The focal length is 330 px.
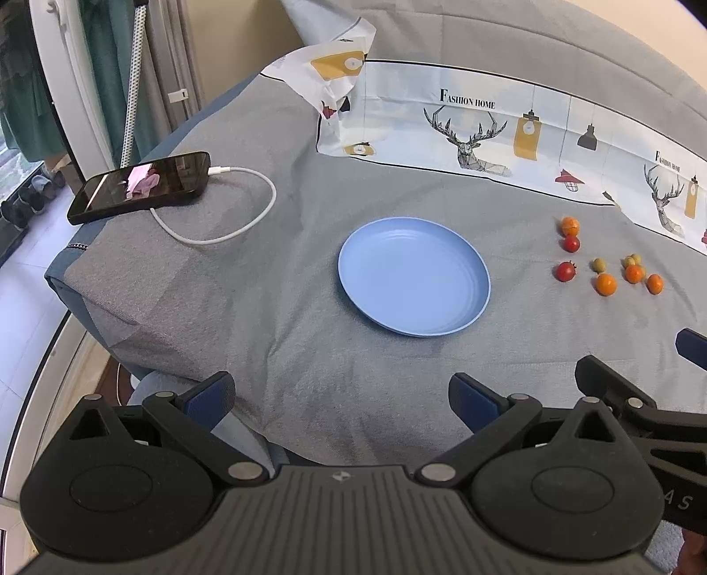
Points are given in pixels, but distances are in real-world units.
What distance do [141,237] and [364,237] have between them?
0.287 metres

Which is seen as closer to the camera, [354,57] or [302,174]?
[302,174]

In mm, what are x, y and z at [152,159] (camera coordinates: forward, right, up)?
(325, -234, 166)

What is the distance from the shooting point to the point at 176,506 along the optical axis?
4.5 centimetres

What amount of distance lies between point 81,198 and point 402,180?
50.2 cm

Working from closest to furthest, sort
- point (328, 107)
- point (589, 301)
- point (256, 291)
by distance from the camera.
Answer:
point (256, 291), point (589, 301), point (328, 107)

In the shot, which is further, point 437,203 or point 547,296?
point 437,203

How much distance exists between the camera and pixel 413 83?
0.586m

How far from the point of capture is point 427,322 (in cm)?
37.9

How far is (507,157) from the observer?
63.0 cm

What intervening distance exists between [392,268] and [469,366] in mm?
161

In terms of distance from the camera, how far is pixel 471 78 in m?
0.552

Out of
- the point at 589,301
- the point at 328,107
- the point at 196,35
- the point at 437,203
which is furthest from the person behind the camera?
the point at 196,35

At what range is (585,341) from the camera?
0.362 meters

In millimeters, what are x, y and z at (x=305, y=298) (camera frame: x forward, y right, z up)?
(401, -48, -3)

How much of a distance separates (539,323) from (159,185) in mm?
476

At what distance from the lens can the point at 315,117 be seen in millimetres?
506

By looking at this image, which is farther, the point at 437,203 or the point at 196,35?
the point at 196,35

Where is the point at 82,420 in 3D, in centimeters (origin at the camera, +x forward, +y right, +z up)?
(6.6, -7.5, -3.5)

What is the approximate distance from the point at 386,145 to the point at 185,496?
0.694 m

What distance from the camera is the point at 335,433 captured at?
31.0 cm

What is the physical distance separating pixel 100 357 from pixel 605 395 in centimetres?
117.1

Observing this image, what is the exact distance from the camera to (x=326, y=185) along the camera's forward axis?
54.0cm
